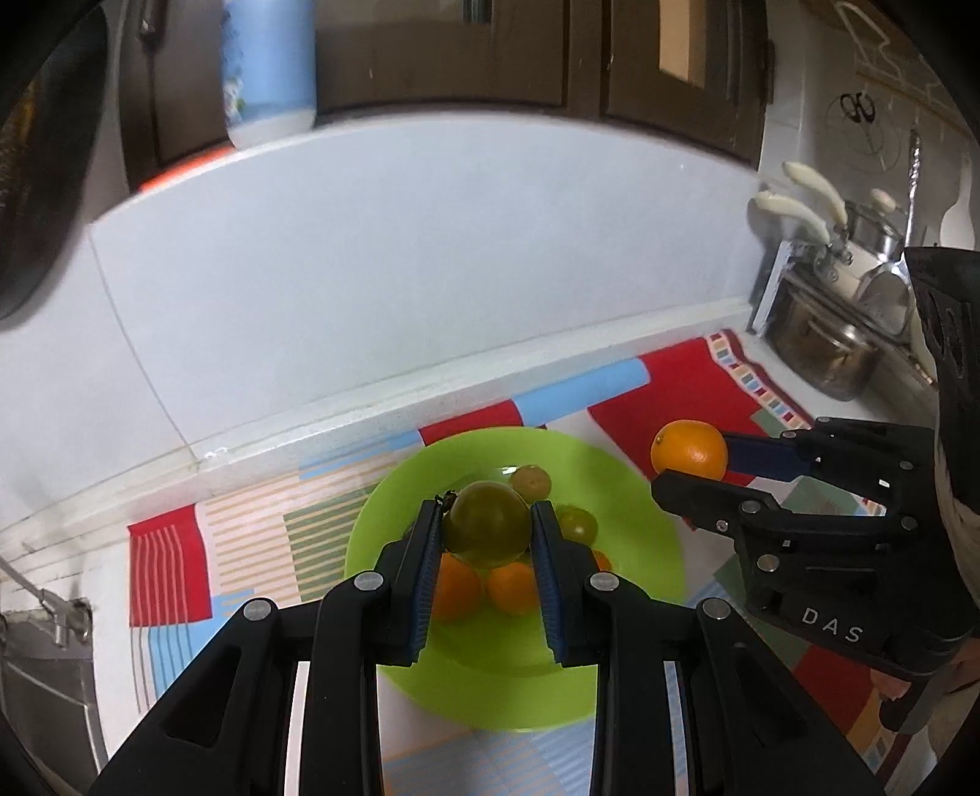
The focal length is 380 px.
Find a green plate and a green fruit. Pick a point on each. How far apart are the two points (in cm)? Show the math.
Green plate: at (488, 670), depth ≈ 17.8 cm
Green fruit: at (488, 520), depth ≈ 10.4 cm
Gap in the image plane ≈ 11.4 cm
Depth gap = 17.8 - 10.4 = 7.4 cm
Total distance = sqrt(gap in the image plane^2 + depth gap^2) = sqrt(11.4^2 + 7.4^2) = 13.6 cm
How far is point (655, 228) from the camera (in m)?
0.300
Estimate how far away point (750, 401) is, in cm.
36.0
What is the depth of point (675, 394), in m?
0.358
